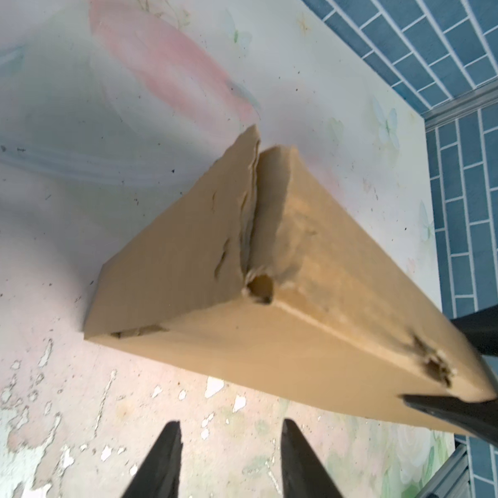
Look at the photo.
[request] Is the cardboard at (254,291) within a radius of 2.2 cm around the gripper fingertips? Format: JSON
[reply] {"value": false}
